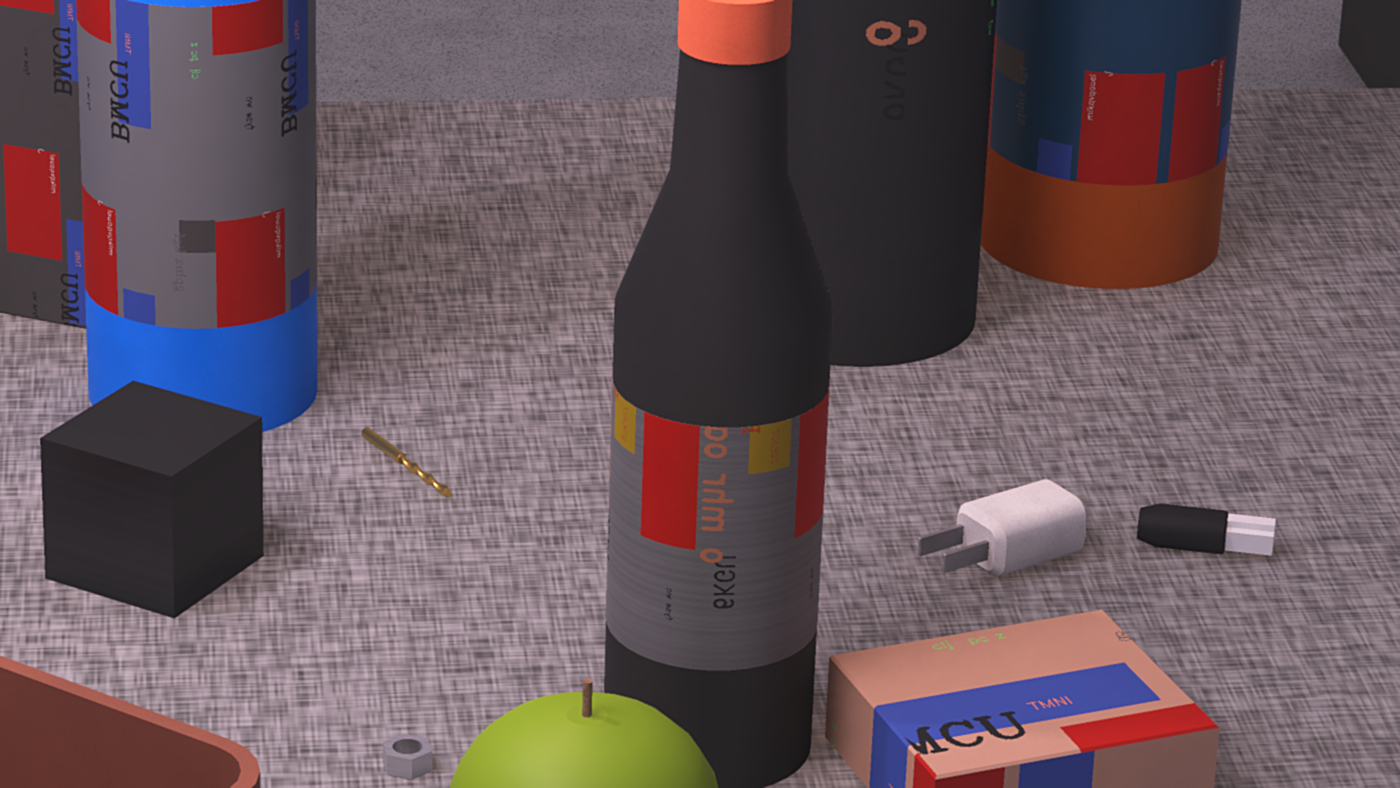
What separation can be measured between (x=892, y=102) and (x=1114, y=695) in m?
0.29

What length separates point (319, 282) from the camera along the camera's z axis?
1.53 metres

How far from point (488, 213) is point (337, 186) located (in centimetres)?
6.0

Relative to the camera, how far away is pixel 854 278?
4.824 feet

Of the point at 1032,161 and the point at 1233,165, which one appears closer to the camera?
the point at 1032,161

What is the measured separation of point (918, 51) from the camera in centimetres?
143.8

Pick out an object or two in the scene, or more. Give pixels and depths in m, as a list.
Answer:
- nut [407,756]: 1.226 m
- charger [1012,530]: 1.342 m

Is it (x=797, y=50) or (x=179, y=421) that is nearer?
(x=179, y=421)

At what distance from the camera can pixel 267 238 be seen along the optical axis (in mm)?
1396

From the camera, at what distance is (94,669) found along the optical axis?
1279 mm

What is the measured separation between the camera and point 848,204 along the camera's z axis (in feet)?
4.79

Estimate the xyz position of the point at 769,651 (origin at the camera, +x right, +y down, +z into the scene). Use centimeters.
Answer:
(1.9, 7.2, 121.1)

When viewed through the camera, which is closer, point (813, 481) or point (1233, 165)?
point (813, 481)

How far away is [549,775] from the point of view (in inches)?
43.75

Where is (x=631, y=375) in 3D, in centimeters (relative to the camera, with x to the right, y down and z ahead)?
(-1.9, -0.5, 118.4)

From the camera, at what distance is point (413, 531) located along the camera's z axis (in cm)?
136.4

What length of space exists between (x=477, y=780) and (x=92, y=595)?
0.24 meters

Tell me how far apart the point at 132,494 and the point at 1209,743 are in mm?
329
